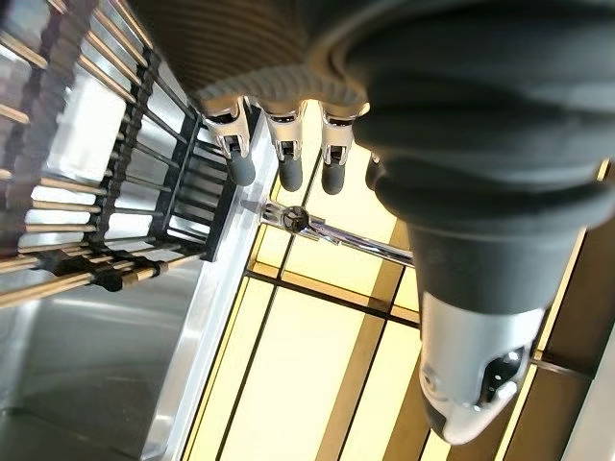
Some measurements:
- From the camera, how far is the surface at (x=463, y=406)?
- About 70 millimetres.
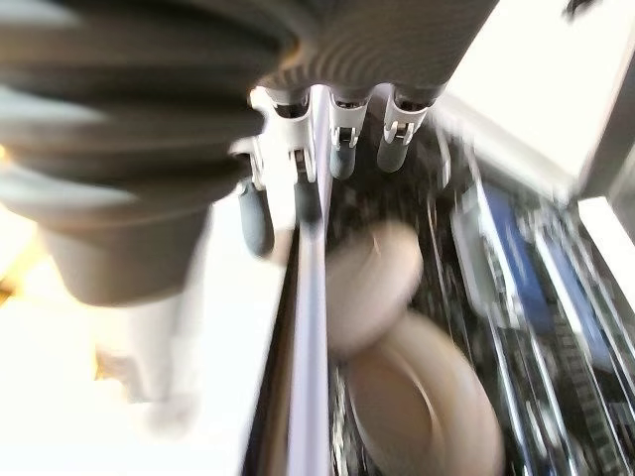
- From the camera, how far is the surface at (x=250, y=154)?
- About 70 millimetres.
